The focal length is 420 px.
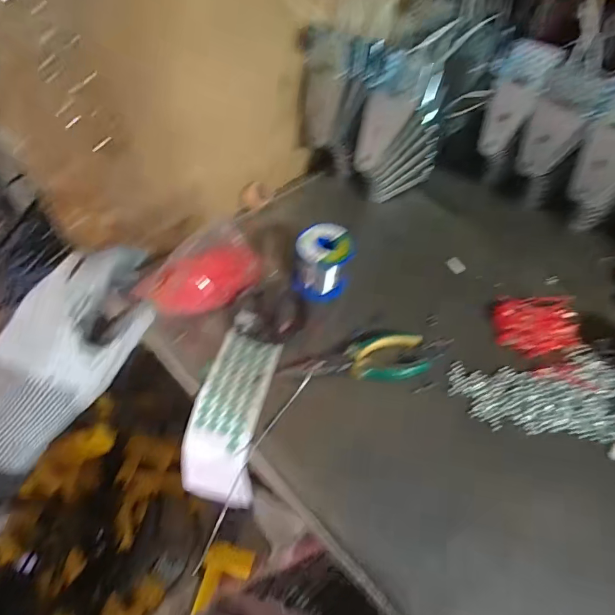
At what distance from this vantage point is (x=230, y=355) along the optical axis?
45.7 centimetres

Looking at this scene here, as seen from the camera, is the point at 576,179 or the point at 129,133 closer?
the point at 129,133

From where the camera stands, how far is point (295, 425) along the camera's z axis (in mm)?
528

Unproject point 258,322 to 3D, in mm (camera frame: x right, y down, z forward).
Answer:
(-56, 18, 481)

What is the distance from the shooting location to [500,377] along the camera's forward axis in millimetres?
467

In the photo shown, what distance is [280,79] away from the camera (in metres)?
0.516

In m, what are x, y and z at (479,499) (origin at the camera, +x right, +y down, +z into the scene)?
(0.180, 0.200, 0.437)

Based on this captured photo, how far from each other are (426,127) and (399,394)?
0.356 meters

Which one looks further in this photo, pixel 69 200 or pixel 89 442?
pixel 89 442

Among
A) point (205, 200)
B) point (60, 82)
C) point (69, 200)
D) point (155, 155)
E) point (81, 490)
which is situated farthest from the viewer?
point (81, 490)

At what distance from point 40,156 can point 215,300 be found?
210 mm

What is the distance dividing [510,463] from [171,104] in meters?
0.513

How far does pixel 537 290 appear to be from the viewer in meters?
0.594

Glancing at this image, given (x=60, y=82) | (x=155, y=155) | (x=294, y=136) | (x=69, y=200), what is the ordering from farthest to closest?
(x=294, y=136), (x=155, y=155), (x=69, y=200), (x=60, y=82)

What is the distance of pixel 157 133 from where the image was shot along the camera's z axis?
1.457ft

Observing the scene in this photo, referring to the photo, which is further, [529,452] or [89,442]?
[89,442]

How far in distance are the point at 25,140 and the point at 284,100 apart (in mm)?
305

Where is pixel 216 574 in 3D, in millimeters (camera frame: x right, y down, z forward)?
(-220, 646, 1014)

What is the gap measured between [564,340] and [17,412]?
21.57 inches

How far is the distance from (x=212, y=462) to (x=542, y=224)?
0.578 metres

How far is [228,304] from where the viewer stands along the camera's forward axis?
0.487 m

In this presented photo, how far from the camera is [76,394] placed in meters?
0.272

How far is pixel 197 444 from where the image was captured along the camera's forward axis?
41.5cm
